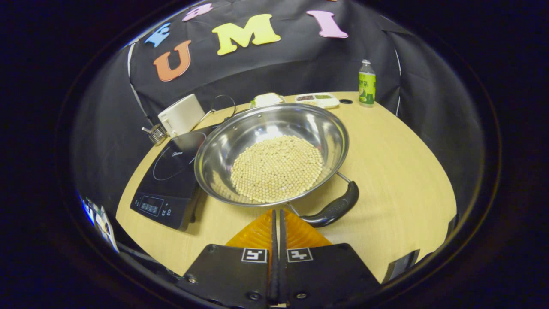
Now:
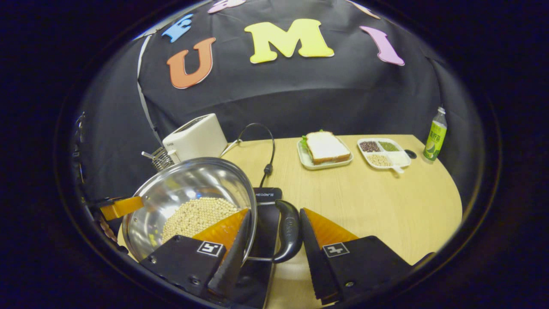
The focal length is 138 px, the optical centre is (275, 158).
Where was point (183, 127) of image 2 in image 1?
[170, 106]
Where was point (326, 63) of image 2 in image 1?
[275, 46]
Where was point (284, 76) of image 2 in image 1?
[242, 60]
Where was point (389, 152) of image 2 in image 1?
[320, 99]
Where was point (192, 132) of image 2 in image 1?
[178, 105]
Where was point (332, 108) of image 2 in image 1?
[283, 78]
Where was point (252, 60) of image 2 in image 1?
[219, 53]
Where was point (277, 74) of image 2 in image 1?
[238, 60]
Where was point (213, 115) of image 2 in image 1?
[193, 94]
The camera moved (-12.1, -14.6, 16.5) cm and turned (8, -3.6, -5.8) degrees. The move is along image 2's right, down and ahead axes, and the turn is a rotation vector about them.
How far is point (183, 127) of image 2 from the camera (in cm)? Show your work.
Same point in image 1: (170, 106)
Lens distortion: too large to triangulate
Depth ~ 37.9 cm
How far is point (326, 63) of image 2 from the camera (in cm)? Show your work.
Same point in image 1: (275, 46)
Lens distortion: too large to triangulate
Depth ~ 42.0 cm
